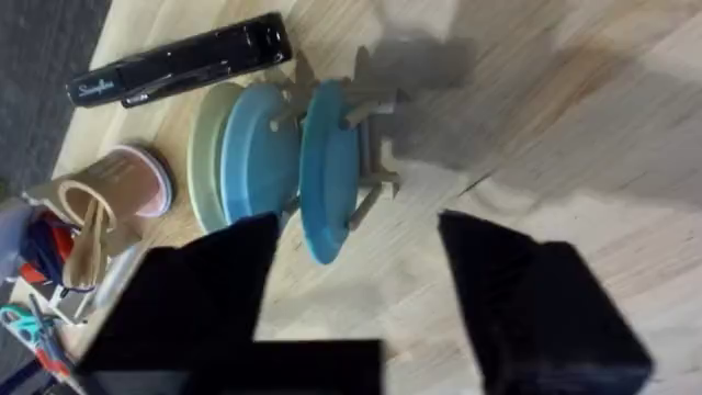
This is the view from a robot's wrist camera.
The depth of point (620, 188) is 26.1 centimetres.
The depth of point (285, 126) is 26.4 centimetres.
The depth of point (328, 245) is 22.3 centimetres.
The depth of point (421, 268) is 34.4 centimetres.
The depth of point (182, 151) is 38.6 centimetres.
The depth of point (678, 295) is 27.7 centimetres.
